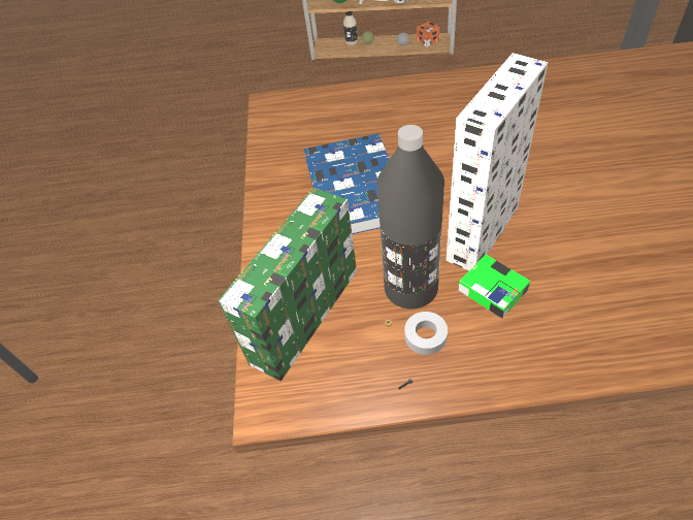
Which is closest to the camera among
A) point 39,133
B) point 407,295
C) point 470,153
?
point 470,153

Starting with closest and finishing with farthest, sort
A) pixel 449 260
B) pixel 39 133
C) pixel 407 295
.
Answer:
pixel 407 295 → pixel 449 260 → pixel 39 133

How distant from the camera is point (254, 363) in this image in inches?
32.06

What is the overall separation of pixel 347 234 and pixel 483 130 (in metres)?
0.260

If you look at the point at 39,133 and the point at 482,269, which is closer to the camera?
the point at 482,269

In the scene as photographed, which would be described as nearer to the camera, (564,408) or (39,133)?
(564,408)

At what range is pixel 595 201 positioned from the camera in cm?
97.6

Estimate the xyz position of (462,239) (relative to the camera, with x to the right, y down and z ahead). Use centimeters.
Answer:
(18.2, -3.2, 85.9)

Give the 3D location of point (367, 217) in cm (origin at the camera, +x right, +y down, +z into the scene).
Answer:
(3.7, -7.5, 96.5)

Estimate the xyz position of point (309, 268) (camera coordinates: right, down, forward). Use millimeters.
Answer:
(-50, 12, 766)

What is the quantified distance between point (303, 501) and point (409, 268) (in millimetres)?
795

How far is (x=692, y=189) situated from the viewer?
3.190ft

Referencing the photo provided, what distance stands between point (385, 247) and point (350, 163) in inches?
12.71

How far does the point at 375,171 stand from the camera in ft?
3.404

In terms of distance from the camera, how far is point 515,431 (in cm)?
137.0

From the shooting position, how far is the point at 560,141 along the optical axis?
1.085 metres

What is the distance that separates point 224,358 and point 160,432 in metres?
0.252

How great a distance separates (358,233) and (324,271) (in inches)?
7.42

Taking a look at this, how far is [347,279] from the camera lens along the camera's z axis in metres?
0.899

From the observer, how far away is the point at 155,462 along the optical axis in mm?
1416

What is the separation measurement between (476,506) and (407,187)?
915mm

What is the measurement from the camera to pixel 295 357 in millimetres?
827
